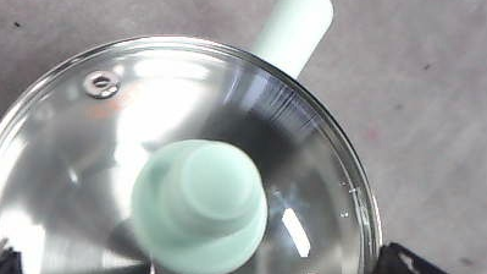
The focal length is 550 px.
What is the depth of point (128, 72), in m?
0.226
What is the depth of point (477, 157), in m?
0.442
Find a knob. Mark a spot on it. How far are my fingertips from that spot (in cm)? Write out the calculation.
Where the fingertips would meet: at (206, 263), depth ≈ 12.3 cm
Knob: at (199, 207), depth ≈ 17.1 cm
Forward = object depth - fingertip depth = 17.1 - 12.3 = 4.8 cm
Right of the fingertips ≈ -0.2 cm
Down from the fingertips ≈ -0.6 cm
Total distance = √(forward² + right² + down²) = √(4.8² + (-0.2)² + (-0.6)²) = 4.8 cm
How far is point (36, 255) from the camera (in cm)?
19.9
